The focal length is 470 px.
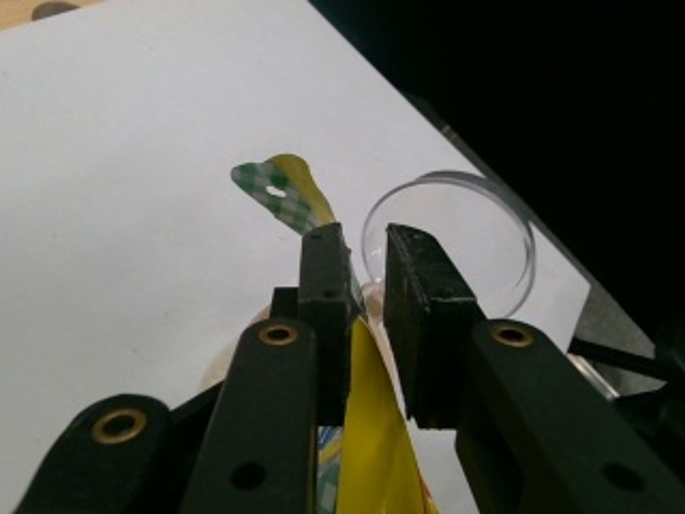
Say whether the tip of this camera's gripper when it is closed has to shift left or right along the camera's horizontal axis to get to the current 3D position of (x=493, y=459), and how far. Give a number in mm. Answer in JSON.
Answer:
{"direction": "right", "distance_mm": 19}

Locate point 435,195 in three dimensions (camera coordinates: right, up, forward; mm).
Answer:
(40, 27, 205)

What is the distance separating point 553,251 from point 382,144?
219mm

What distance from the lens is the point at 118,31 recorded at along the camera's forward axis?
36.4 cm

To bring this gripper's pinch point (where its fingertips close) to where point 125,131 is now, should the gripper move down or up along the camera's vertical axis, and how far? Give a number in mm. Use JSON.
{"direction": "up", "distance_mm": 93}

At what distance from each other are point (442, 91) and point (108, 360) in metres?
0.74

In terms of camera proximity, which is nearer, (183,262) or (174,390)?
(174,390)

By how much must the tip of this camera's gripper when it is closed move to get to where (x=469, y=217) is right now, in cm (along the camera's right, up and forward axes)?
(5.2, 1.9, 9.5)

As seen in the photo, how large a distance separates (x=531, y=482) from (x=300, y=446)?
0.092ft

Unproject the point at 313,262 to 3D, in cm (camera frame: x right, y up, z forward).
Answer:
(-0.6, -0.1, 9.2)

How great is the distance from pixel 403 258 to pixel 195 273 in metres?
0.24

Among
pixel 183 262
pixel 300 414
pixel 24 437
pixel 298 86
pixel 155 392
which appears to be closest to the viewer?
pixel 300 414

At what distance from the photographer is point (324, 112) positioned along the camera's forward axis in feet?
1.43

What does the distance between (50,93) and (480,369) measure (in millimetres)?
357

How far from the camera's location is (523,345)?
7.2 cm

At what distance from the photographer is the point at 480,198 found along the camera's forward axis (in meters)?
0.20

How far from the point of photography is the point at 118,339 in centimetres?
26.9

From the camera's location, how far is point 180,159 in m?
0.34

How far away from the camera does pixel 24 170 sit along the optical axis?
0.930ft

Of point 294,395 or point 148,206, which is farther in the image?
point 148,206

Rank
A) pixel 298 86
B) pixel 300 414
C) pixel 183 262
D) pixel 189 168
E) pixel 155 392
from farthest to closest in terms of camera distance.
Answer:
pixel 298 86
pixel 189 168
pixel 183 262
pixel 155 392
pixel 300 414

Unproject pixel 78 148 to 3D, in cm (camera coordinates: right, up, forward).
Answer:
(-18.0, 7.4, 30.7)

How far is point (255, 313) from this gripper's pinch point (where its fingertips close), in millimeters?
219

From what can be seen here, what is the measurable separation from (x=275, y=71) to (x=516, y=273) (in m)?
0.32

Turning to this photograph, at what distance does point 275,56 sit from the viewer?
0.44 metres

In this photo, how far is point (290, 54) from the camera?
44.8 centimetres

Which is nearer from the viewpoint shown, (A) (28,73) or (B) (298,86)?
(A) (28,73)
